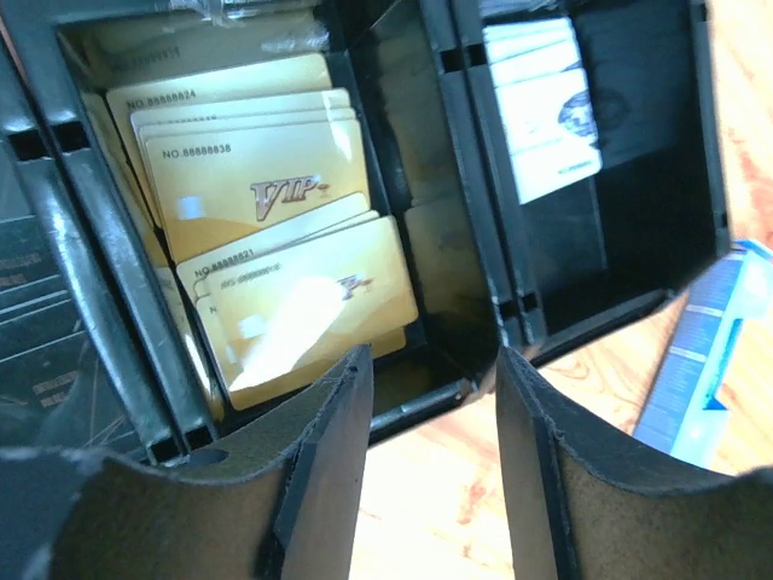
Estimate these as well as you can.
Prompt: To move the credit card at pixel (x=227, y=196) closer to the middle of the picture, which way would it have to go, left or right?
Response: right

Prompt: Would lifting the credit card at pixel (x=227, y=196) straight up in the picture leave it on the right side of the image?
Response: no

